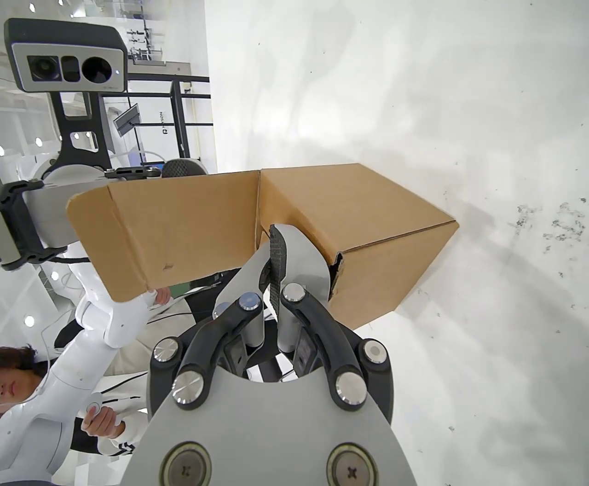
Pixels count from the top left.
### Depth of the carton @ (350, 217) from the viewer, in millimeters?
Approximately 100 millimeters.

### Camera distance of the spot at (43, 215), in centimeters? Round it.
Approximately 13 centimeters.

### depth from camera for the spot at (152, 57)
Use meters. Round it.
Approximately 3.40 meters.

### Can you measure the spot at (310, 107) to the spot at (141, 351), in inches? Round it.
Approximately 34 inches.

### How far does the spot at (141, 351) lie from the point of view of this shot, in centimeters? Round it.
Approximately 71 centimeters.

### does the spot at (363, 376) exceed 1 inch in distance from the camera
Yes.

